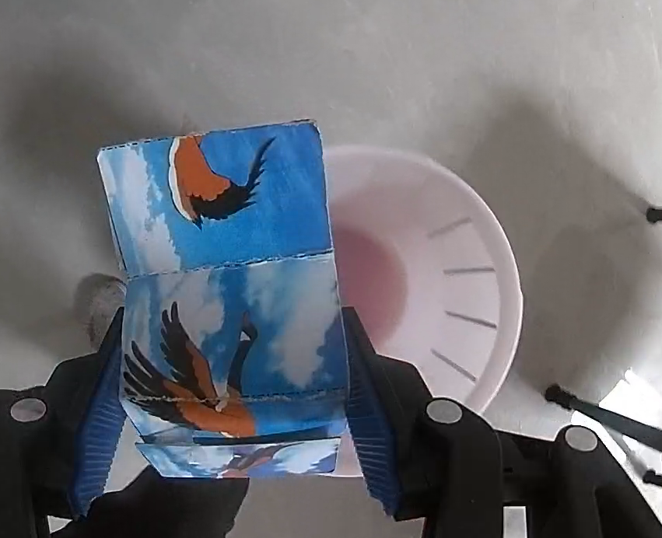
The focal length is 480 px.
the spot at 467,242 distance to camera	0.385 m
the spot at 64,206 to the spot at 69,23 straight line	0.424 m
closer to camera (the spot at 271,136 vs the spot at 69,23)	The spot at 271,136
